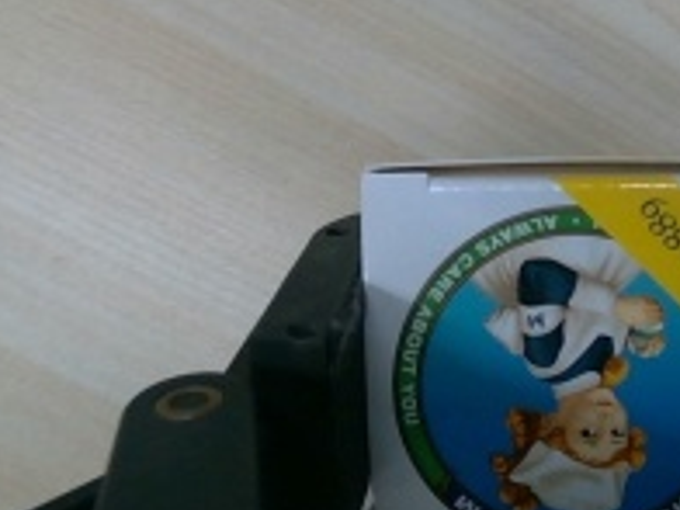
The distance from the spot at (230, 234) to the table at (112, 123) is 0.036 meters.
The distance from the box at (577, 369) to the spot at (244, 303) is 0.110 meters.
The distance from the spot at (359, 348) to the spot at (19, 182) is 0.129 meters.
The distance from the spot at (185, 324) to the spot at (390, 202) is 0.108 meters.
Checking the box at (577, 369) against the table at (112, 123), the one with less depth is the box.
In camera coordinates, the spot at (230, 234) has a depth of 0.177 meters.
